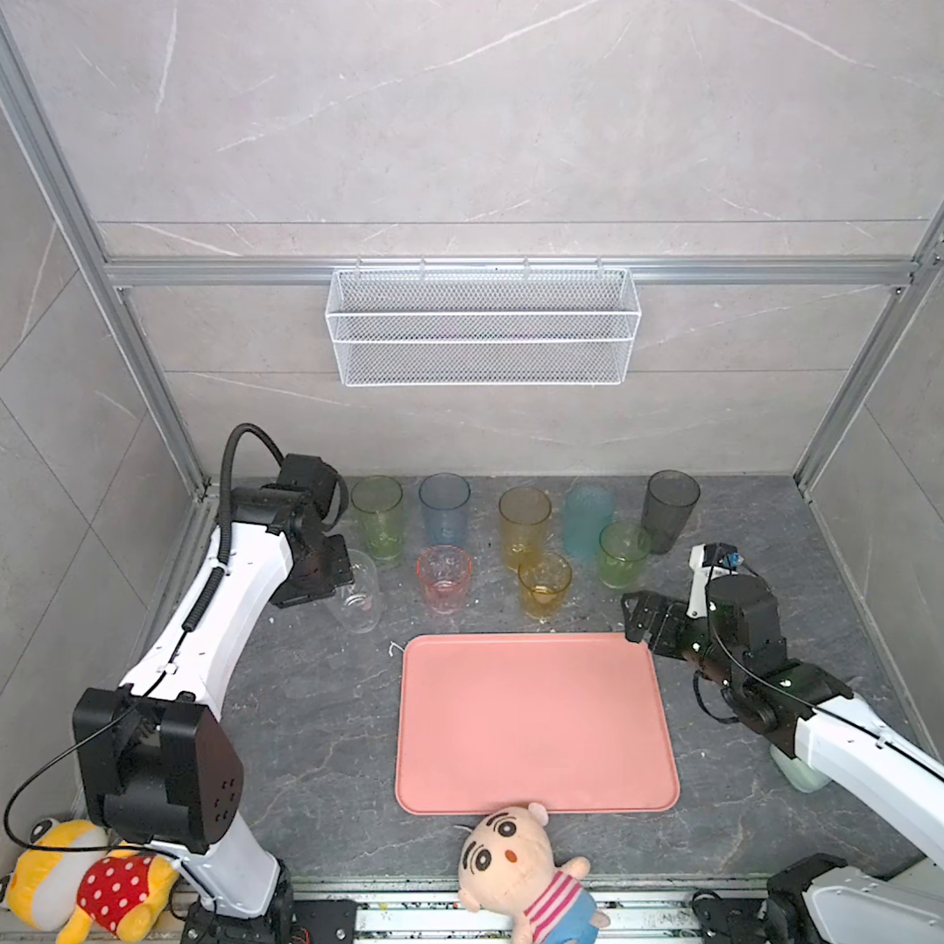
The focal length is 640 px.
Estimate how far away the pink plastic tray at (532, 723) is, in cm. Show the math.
Real size ≈ 39.1 cm
Endpoints: (396, 723), (668, 723)
Apparent size = 668 - 396 = 272 px
Distance = focal length × real size / apparent size = 640 × 39.1 / 272 = 92.0 cm
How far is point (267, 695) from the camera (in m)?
0.950
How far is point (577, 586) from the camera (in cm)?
108.3
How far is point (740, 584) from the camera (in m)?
0.657
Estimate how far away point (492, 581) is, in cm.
108.3
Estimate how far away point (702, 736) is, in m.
0.910
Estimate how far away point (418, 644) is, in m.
0.995
